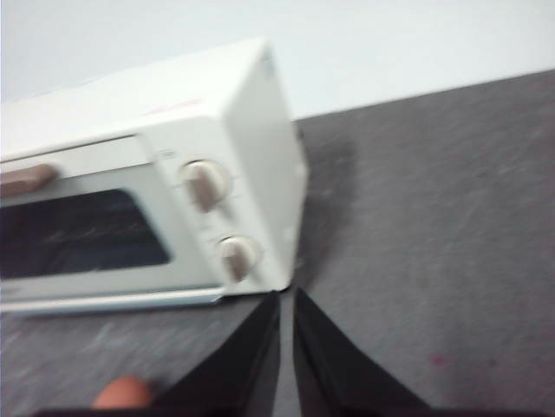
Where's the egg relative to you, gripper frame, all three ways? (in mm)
My fingers reach the egg once I move 124 mm to the left, 171 mm down and 126 mm forward.
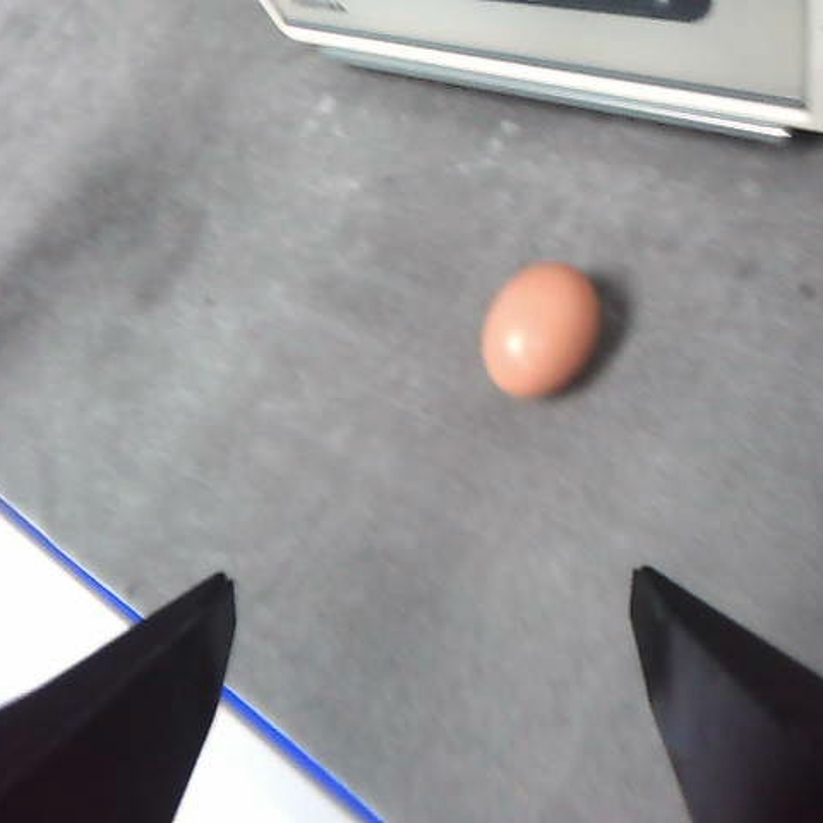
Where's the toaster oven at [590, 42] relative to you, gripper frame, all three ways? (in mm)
My fingers reach the toaster oven at [590, 42] once I move 67 mm to the right, 98 mm up and 262 mm forward.
